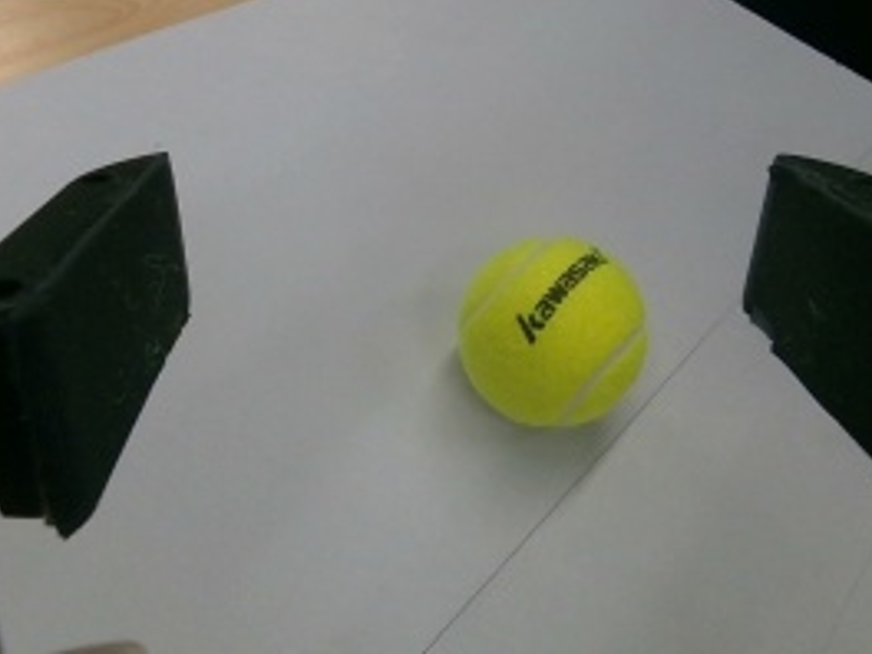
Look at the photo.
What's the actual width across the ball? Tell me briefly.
Around 6.0 centimetres, I'd say.
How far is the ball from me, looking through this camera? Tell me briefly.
22.2 centimetres, roughly.
